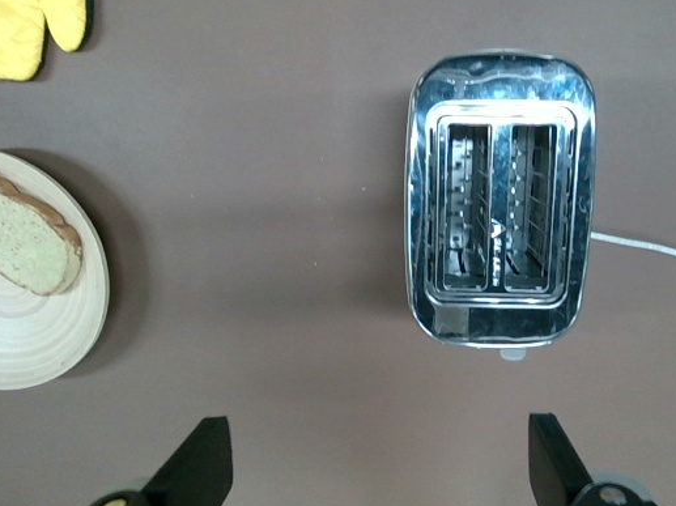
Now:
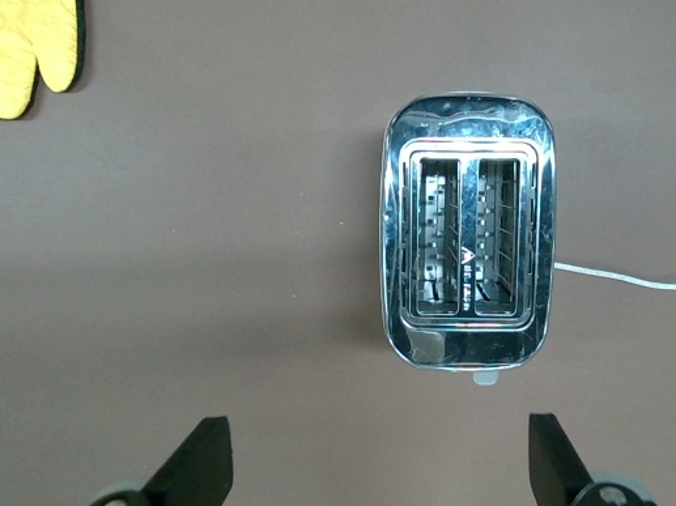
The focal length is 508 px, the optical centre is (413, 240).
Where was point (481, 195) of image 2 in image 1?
[512, 162]
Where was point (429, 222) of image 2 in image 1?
[456, 190]
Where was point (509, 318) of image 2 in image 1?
[540, 294]
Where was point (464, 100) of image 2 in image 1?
[498, 59]
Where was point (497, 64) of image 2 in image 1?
[531, 17]
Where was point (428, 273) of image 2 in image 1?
[454, 243]
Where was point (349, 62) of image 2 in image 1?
[371, 15]
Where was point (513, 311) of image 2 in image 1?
[544, 287]
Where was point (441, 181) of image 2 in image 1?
[469, 145]
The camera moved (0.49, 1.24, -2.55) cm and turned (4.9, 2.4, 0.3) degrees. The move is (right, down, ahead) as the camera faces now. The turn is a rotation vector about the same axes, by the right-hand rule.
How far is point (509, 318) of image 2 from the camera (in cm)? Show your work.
In image 1: (540, 294)
Lens distortion: small
Corrected for the turn = (540, 294) rotated by (-4.9, -2.4, -0.3) degrees = (519, 337)
Parallax in y = 337 - 318 = 19 px
Pixels from centre = 337 - 240 = 97 px
Depth = (focal length * move down - pixels from centre * move ahead) / parallax = (508 * 1.24 - 97 * (-2.55)) / 19 = (629.92 - (-247.35)) / 19 = 877.27 / 19 = 46.2 cm
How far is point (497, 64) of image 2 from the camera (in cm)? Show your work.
In image 1: (531, 17)
Lens distortion: small
Corrected for the turn = (531, 17) rotated by (-4.9, -2.4, -0.3) degrees = (504, 68)
Parallax in x = 504 - 497 = 7 px, too small to triangulate
Depth by eye: about 61.0 cm
